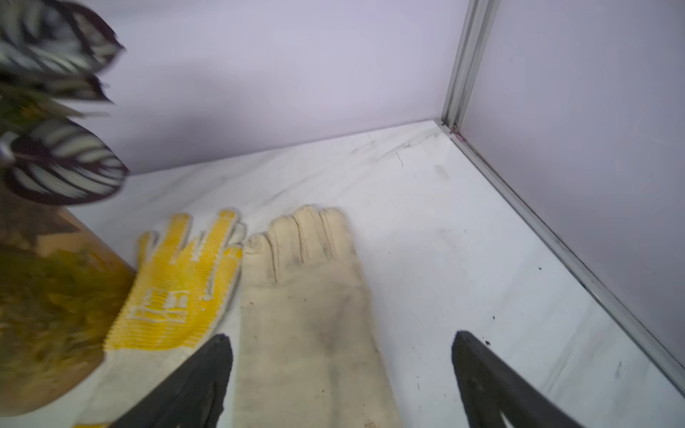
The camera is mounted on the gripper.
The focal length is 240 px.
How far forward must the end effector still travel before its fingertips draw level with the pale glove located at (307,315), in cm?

10.0

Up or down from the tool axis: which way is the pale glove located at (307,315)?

down

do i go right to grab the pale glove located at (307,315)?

nope

